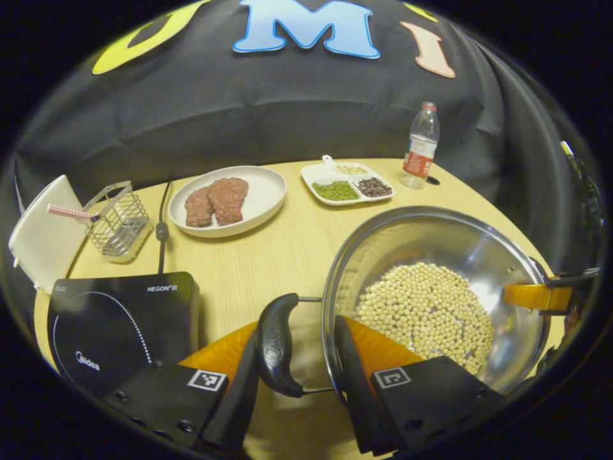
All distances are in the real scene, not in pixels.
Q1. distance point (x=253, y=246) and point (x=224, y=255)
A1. 4.3 cm

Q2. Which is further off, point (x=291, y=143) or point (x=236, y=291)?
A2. Point (x=291, y=143) is farther.

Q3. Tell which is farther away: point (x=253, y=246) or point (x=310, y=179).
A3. Point (x=310, y=179), it's more distant.

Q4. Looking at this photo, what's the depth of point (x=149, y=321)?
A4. I'd say 12.8 cm.

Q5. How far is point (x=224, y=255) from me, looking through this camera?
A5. Its depth is about 26.8 cm.

